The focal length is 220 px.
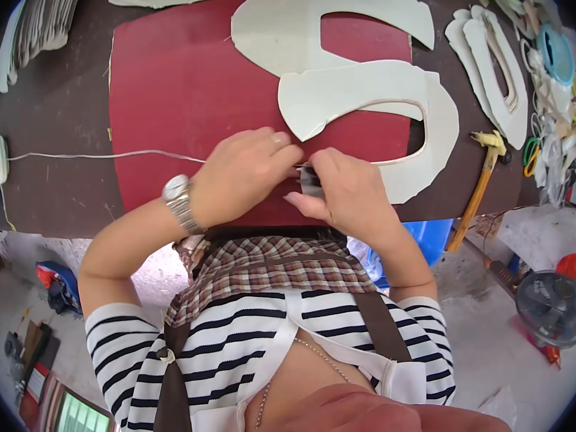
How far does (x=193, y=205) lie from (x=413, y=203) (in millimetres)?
289

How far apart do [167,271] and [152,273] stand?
109mm

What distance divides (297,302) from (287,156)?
14.8 centimetres

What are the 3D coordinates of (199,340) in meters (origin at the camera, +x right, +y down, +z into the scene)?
(-0.082, 0.116, 0.172)

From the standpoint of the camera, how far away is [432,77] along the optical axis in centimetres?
21.4

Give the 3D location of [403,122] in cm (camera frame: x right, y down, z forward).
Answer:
(15.2, -12.3, 24.4)

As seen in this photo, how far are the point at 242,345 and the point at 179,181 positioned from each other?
0.549ft

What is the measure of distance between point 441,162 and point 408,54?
167 mm

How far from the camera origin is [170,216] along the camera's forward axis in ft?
0.64

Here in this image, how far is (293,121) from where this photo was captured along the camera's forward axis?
8.81 inches

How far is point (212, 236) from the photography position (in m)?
0.40

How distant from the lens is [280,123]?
228mm

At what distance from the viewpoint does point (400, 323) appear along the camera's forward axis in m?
0.20

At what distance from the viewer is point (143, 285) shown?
119.5 cm

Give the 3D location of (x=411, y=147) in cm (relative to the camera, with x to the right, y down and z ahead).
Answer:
(17.0, -9.4, 26.1)

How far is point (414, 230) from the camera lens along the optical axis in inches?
44.28

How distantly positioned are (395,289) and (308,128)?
0.30 m

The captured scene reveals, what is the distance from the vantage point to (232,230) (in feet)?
1.27
